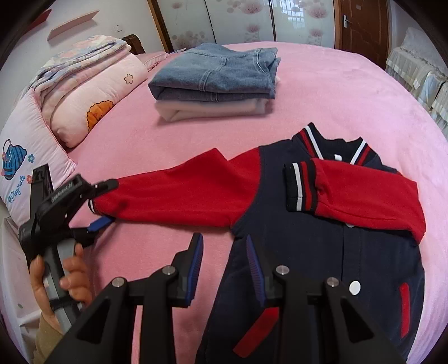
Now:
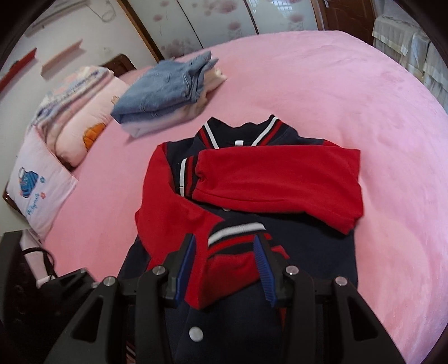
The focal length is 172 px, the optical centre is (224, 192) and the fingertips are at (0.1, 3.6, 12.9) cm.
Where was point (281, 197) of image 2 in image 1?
[393, 217]
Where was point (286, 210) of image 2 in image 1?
[396, 227]
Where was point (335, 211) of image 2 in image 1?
[418, 229]
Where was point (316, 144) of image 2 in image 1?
[395, 173]
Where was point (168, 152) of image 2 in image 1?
[266, 151]
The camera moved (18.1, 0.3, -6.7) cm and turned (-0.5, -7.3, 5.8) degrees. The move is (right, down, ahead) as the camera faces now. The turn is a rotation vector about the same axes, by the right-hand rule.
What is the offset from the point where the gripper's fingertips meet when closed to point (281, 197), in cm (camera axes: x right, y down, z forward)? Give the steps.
Match in image 1: (393, 217)
Lens distortion: too large to triangulate
Estimated depth ≈ 18.4 cm
Right of the camera ≈ 6.4 cm
Down from the camera ≈ 0.6 cm
From the fingertips = (right, down, depth) - fingertips = (6.4, 0.6, 18.4) - (0.1, 3.6, 12.9) = (6.3, -3.0, 5.5) cm
Between the fingers? no
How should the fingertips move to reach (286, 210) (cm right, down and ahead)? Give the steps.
Match in image 1: (396, 227)
Lens distortion: too large to triangulate
Estimated depth ≈ 17.4 cm
Right of the camera ≈ 6.6 cm
Down from the camera ≈ 1.9 cm
From the fingertips = (right, down, depth) - fingertips = (6.6, 1.9, 17.4) - (0.1, 3.6, 12.9) = (6.5, -1.7, 4.5) cm
Between the fingers? no
